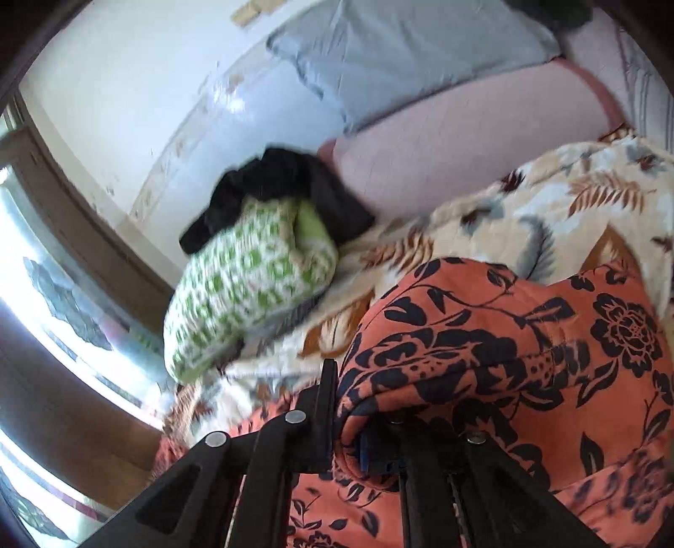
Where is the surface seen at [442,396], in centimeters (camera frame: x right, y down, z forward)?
(3.0, 3.0, 6.9)

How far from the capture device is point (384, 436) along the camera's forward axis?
0.228 feet

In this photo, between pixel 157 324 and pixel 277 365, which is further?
pixel 157 324

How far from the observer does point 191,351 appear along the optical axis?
47.4 cm

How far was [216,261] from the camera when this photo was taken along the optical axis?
460 mm

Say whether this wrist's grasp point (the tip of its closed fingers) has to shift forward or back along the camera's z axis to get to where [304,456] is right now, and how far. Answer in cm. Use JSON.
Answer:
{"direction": "back", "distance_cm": 6.7}

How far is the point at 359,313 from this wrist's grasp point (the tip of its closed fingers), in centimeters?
26.0

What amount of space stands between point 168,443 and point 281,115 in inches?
36.18

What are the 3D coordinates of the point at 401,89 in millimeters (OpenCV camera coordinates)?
(123, -424, 392)

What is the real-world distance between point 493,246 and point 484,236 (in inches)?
1.17

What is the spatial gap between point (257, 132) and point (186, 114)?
0.893ft

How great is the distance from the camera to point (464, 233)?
0.37 m

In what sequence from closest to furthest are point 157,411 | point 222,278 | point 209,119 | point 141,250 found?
point 222,278, point 209,119, point 157,411, point 141,250

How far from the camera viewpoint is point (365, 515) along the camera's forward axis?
18.2 centimetres

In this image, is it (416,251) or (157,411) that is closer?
(416,251)

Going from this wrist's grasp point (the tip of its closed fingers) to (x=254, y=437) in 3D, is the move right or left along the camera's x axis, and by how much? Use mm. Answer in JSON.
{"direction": "left", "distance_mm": 28}

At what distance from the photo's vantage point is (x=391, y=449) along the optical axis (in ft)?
0.21

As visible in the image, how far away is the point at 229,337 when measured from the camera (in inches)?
18.84

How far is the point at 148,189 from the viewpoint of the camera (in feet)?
2.43

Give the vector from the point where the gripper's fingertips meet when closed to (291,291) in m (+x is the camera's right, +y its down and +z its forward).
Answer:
(-0.084, -0.045, 0.294)

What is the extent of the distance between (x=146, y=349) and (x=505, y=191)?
4.017ft

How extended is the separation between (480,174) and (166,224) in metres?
1.09

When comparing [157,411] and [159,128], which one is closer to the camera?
[159,128]

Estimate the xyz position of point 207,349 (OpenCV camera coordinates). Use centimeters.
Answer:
(-27.9, 10.9, 47.8)

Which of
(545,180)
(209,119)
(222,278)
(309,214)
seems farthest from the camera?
(209,119)

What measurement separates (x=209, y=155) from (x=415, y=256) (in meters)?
0.72

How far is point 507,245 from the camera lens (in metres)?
0.30
